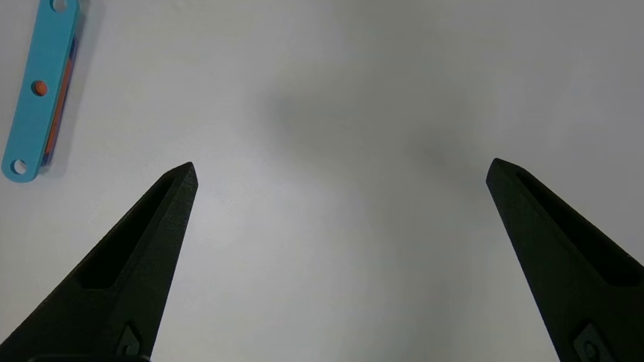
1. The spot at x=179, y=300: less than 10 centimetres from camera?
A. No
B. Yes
A. No
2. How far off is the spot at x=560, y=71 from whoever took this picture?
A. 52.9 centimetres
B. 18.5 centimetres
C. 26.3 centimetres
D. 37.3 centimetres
C. 26.3 centimetres
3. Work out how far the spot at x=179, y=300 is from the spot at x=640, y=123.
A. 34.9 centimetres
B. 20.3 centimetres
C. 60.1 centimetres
A. 34.9 centimetres
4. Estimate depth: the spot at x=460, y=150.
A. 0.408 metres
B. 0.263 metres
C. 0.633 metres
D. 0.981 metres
B. 0.263 metres
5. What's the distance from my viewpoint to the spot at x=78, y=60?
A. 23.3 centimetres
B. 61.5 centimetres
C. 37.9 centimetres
A. 23.3 centimetres
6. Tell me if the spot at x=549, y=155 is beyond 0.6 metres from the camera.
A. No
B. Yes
A. No
